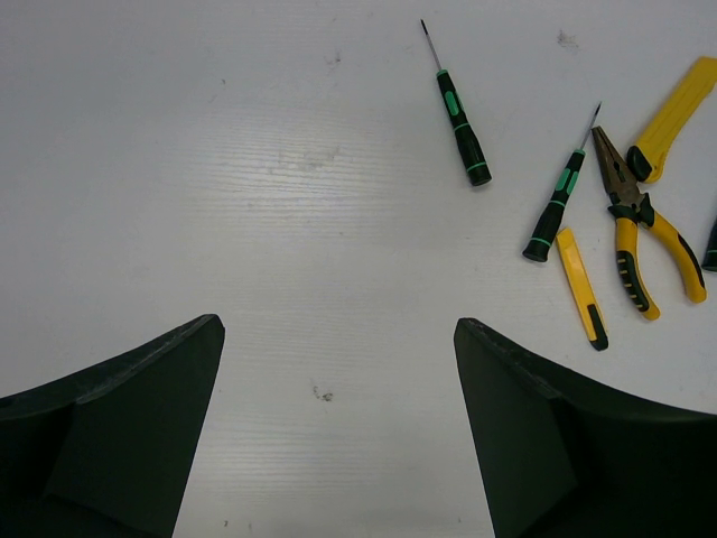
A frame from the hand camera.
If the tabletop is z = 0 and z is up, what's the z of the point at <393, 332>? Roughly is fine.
approx. 0 mm
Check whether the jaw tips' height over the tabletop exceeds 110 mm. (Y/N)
Y
